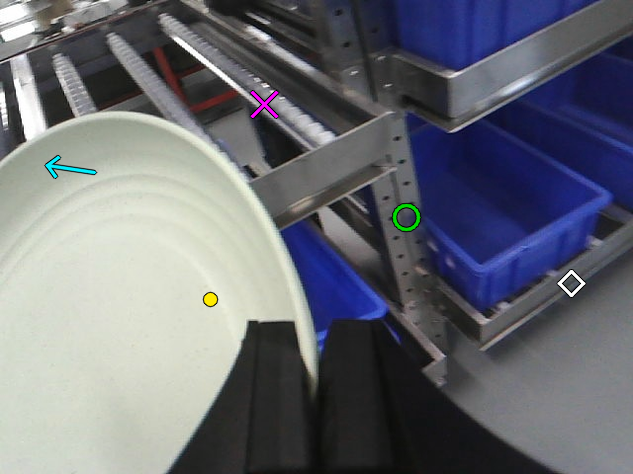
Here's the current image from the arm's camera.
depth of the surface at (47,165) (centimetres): 19.4
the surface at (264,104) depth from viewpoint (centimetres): 87.4
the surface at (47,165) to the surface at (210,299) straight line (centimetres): 8.5
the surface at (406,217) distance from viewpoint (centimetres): 95.9
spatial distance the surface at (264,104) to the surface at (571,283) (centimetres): 92.2
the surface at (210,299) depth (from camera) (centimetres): 17.8
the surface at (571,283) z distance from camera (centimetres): 126.9
